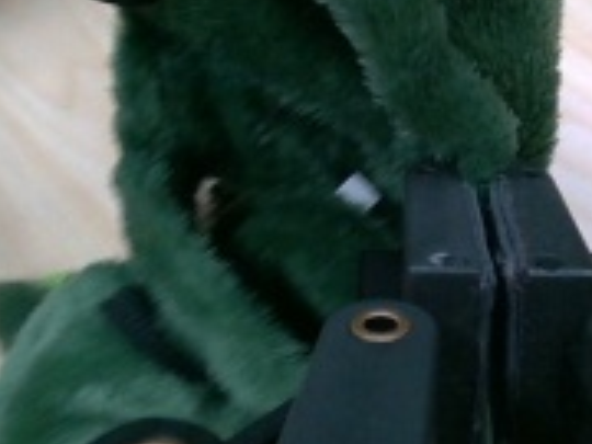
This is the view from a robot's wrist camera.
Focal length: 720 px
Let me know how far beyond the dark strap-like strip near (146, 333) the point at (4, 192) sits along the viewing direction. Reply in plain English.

Roughly 14.4 centimetres.

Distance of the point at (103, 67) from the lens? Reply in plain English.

30.5 centimetres.

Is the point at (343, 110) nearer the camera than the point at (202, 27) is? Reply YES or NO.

YES

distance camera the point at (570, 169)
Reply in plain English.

The camera is 23.9 centimetres from the point at (570, 169).

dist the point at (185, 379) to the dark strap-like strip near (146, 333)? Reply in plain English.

1.1 centimetres

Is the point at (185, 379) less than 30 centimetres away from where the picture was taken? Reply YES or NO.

YES

